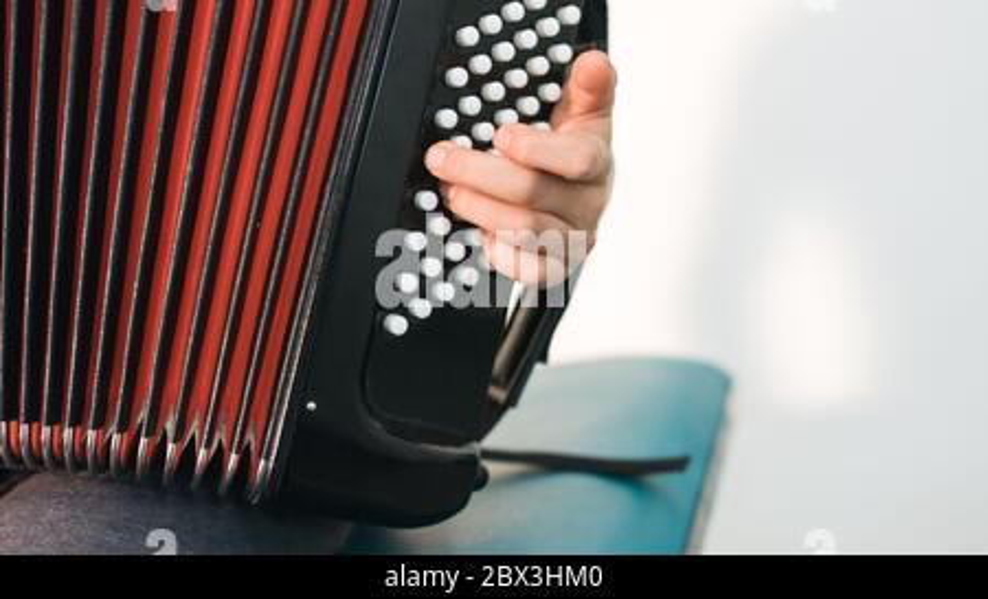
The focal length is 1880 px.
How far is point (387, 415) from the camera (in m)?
0.946
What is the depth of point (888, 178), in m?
1.584
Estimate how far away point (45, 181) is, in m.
0.910
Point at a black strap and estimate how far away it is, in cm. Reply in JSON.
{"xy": [589, 464], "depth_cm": 115.0}
